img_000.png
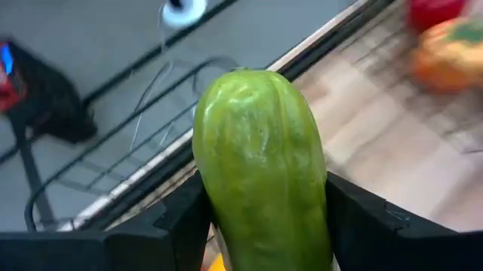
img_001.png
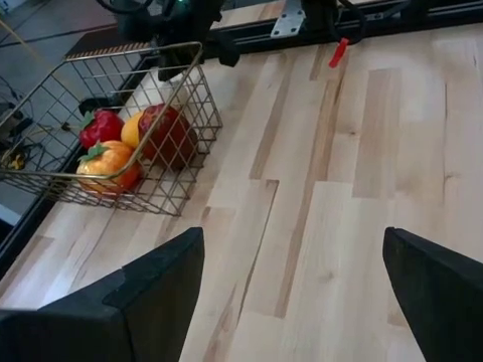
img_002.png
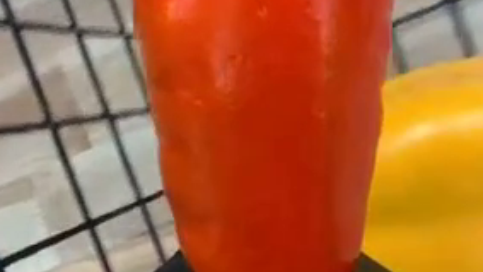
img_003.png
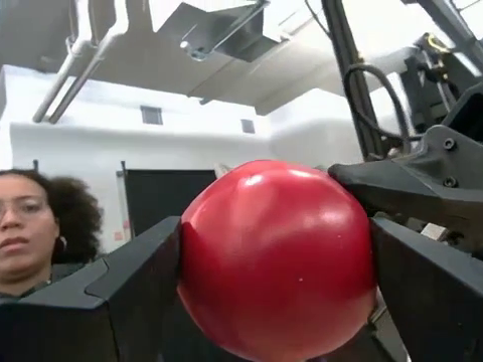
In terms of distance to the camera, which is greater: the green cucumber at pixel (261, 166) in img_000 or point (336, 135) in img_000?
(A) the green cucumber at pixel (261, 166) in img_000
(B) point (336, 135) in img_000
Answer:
(B)
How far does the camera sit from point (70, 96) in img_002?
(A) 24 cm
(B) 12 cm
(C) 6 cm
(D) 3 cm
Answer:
(A)
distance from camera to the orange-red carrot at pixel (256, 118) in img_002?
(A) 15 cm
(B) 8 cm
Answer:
(B)
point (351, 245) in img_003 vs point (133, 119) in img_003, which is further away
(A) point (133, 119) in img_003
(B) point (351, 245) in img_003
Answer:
(A)
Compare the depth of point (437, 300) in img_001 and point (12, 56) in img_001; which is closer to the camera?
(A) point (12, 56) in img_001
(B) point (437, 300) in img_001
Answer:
(B)
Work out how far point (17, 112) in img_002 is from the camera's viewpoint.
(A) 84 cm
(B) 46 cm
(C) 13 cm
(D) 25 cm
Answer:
(D)
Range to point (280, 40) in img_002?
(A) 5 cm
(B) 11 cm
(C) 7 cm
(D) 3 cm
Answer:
(C)
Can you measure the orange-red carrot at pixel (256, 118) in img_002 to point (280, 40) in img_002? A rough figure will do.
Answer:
1 cm
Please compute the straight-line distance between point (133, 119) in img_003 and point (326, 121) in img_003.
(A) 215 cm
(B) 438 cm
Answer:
(A)
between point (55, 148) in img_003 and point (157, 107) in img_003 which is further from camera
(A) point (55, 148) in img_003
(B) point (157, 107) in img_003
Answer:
(B)
